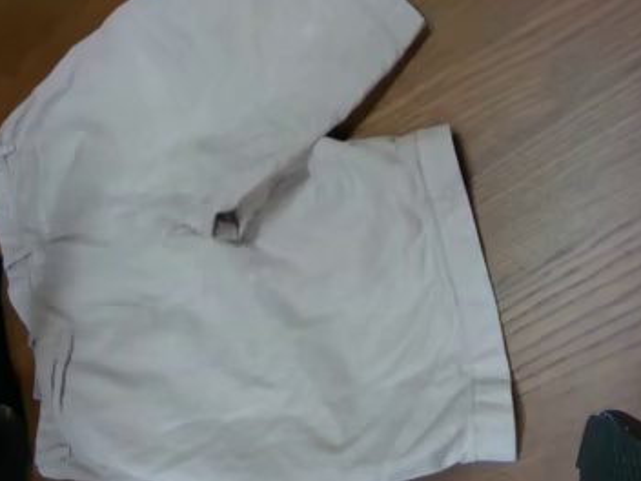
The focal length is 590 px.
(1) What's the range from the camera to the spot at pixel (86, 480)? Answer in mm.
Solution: Estimated at 613 mm.
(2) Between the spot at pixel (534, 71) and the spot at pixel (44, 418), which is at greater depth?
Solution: The spot at pixel (44, 418).
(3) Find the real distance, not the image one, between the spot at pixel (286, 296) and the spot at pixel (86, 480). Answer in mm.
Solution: That's roughly 315 mm.
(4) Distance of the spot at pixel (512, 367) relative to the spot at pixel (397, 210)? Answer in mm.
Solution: My estimate is 137 mm.
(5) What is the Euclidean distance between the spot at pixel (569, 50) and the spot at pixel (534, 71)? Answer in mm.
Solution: Just about 26 mm.
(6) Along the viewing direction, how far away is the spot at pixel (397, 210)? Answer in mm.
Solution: Somewhere near 448 mm.
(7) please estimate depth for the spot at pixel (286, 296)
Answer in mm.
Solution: It's about 505 mm away.
